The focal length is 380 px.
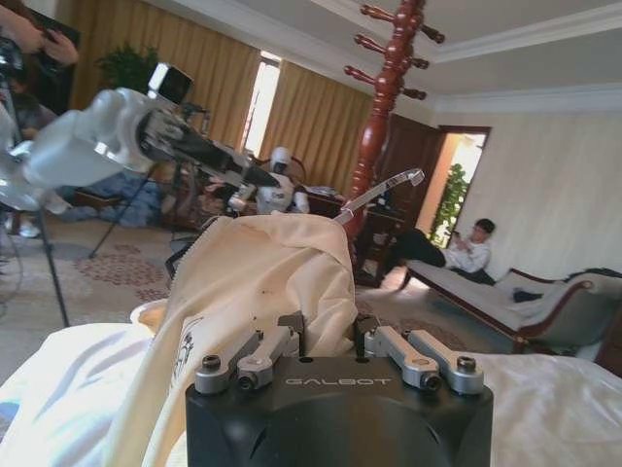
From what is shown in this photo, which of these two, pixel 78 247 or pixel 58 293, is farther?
pixel 78 247

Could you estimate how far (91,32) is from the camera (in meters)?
4.16

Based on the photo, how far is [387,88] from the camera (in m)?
1.10

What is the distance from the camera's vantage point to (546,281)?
3.54 m

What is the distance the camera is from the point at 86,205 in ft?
11.92

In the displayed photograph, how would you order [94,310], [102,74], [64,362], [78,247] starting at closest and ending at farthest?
[64,362], [94,310], [78,247], [102,74]

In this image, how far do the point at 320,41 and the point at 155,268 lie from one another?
336.4 centimetres

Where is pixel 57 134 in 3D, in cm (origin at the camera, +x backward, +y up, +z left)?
(-54.9, 14.7, 36.1)

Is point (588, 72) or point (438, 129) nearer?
point (588, 72)

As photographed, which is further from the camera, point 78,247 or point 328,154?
point 328,154

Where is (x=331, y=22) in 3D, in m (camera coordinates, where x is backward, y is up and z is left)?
(-3.887, 2.191, -0.266)

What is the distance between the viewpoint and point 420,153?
209.56 inches

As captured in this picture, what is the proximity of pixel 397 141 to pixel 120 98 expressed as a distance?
5.02 meters

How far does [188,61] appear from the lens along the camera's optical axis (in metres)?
4.77

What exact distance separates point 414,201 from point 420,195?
0.13 metres

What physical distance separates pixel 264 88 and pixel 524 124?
3269 millimetres

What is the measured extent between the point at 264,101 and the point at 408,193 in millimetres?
2387

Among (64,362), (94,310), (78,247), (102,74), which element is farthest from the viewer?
(102,74)

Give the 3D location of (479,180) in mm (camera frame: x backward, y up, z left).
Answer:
(-4566, 669, -2092)

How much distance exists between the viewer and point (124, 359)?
722 millimetres

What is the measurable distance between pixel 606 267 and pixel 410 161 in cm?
270.3

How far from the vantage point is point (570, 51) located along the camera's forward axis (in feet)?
9.84

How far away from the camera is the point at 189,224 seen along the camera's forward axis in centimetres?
398.4
